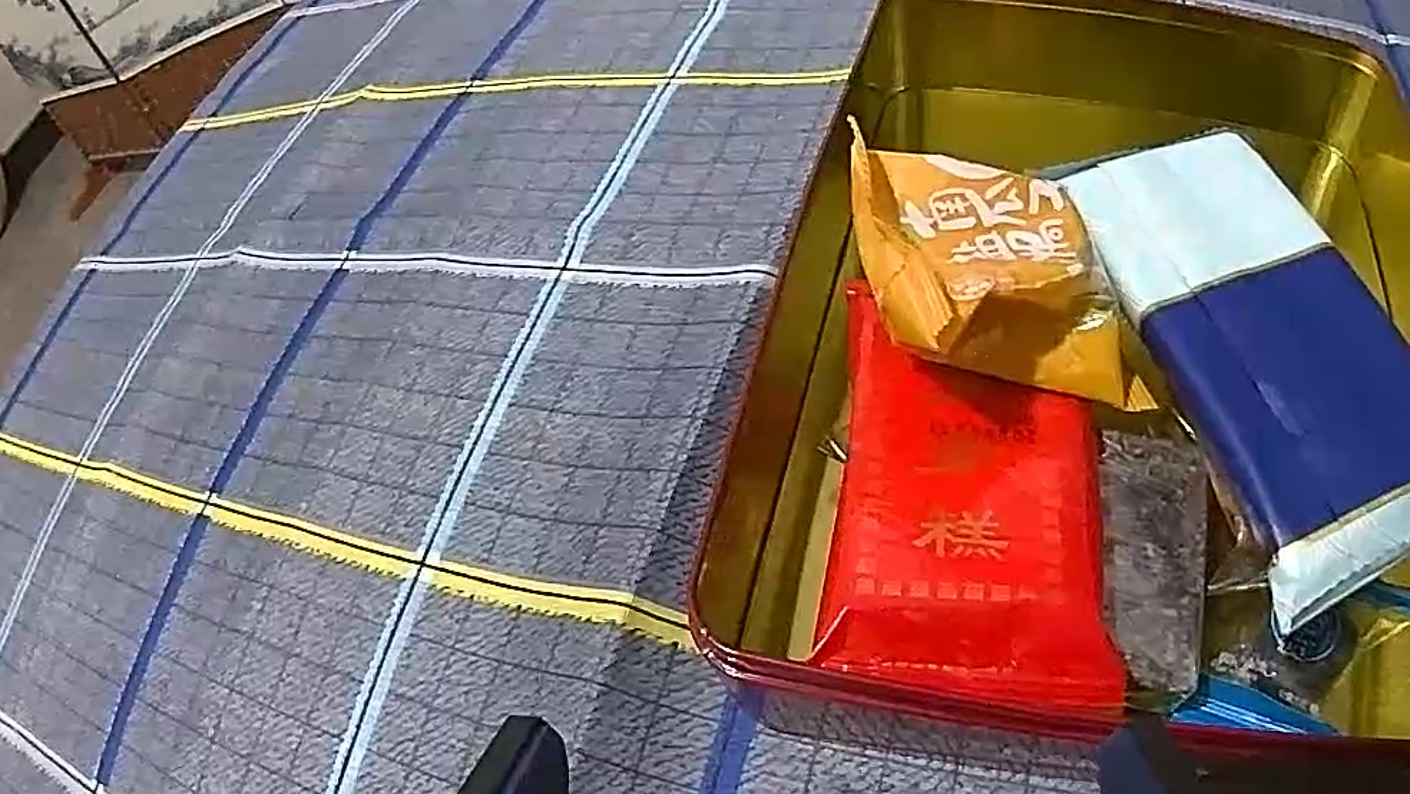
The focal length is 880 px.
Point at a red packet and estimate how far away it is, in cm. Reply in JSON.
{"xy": [960, 529], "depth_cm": 17.1}
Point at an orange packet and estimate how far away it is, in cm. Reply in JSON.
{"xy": [982, 264], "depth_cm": 17.3}
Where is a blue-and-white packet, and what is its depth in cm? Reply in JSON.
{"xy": [1283, 357], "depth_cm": 16.0}
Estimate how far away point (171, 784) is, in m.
0.201
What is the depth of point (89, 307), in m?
0.319
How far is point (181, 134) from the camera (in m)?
0.385
